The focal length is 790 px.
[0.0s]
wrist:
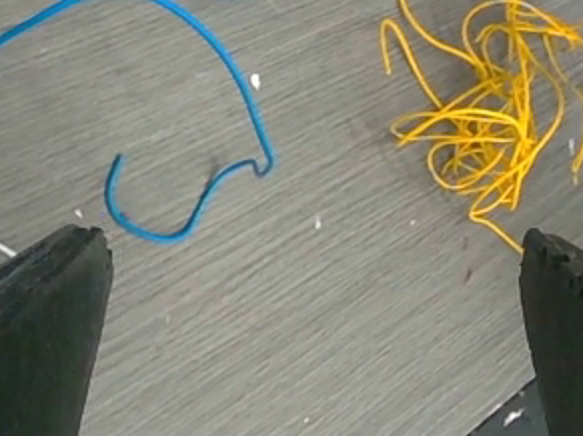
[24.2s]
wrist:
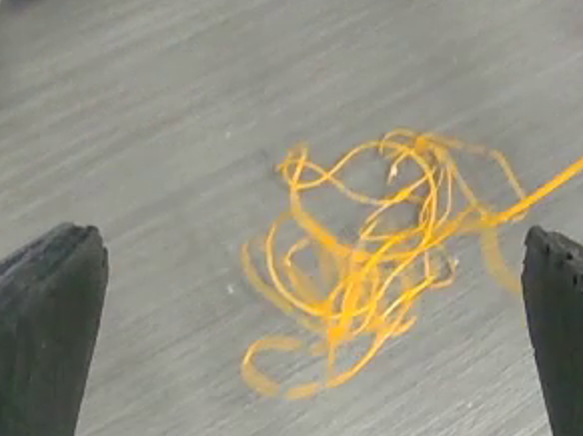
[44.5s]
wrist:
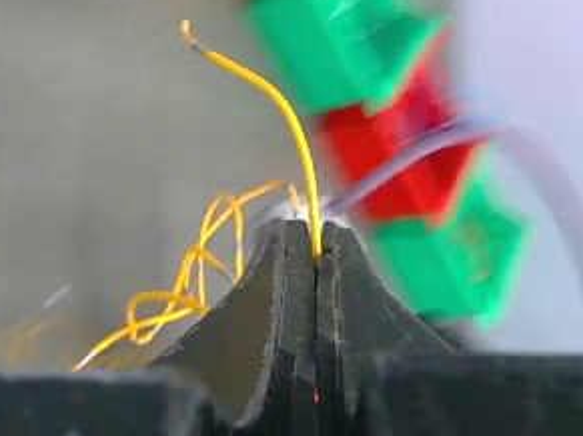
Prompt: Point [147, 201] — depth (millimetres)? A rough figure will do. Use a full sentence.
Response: Seen from the camera, point [147, 201] lies at a depth of 511 millimeters.

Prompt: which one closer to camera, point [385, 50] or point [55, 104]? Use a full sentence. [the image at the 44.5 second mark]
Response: Of point [385, 50] and point [55, 104], the camera is closer to point [55, 104].

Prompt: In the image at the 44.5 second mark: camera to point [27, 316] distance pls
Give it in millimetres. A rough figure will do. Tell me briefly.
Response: The image puts point [27, 316] at a depth of 439 millimeters.

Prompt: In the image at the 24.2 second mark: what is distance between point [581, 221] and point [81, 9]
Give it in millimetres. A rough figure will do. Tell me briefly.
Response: Going straight from point [581, 221] to point [81, 9] covers 314 millimeters.

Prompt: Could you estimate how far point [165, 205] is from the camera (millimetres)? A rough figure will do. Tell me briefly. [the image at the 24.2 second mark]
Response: The image puts point [165, 205] at a depth of 425 millimeters.

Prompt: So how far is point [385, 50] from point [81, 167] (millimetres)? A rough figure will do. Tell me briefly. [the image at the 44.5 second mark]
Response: The Euclidean distance from point [385, 50] to point [81, 167] measures 301 millimeters.

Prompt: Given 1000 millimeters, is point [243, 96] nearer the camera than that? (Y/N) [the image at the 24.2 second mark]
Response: Y

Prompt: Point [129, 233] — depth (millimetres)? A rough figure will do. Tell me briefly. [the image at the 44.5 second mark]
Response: Point [129, 233] is at a depth of 498 millimeters.

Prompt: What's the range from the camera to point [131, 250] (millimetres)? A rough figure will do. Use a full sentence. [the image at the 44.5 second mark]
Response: Seen from the camera, point [131, 250] lies at a depth of 498 millimeters.

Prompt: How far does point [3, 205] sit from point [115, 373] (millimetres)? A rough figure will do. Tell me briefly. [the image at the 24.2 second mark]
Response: Between point [115, 373] and point [3, 205], the distance is 104 millimeters.

